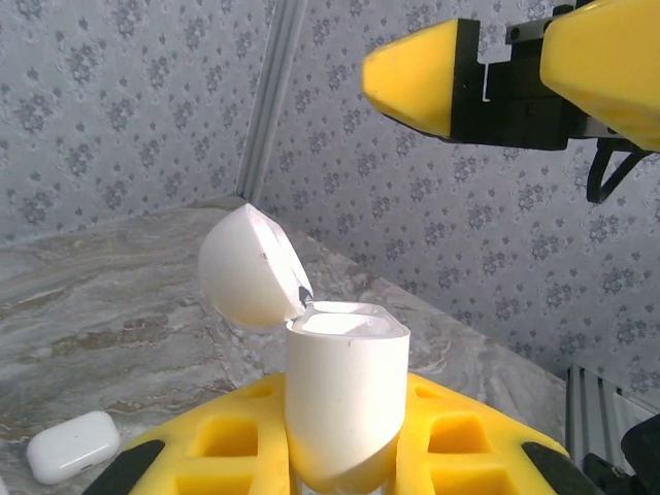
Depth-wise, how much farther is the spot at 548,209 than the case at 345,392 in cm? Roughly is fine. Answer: About 54 centimetres
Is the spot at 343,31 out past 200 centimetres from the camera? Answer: No
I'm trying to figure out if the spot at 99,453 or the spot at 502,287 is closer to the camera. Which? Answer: The spot at 99,453
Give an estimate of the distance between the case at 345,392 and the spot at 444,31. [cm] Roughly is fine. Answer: About 19 centimetres
